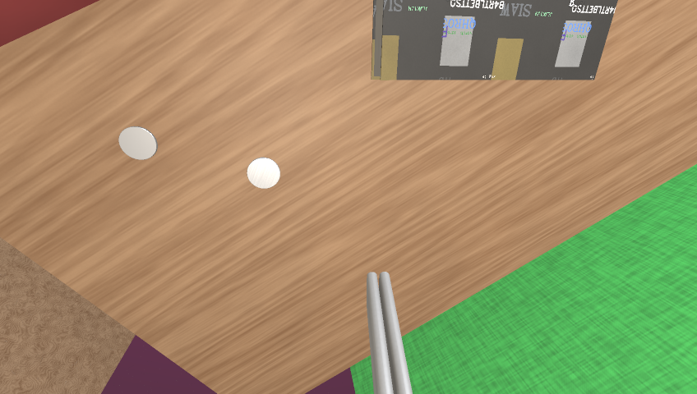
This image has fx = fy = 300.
Can you tell how far the coin located at x=263, y=172 is from the camera?

about 0.20 m

How far away from the viewer does point x=536, y=226 sit?

about 0.27 m

Give me the depth of point x=119, y=97.

about 0.17 m

Depth estimate for point x=25, y=266, please.

about 0.51 m

Depth estimate for point x=9, y=157, please.

about 0.17 m

Which has the lower depth value, point x=390, y=216 or point x=333, y=391?

point x=390, y=216

How far does point x=534, y=7 lie from the point of view of this shot?

about 0.17 m

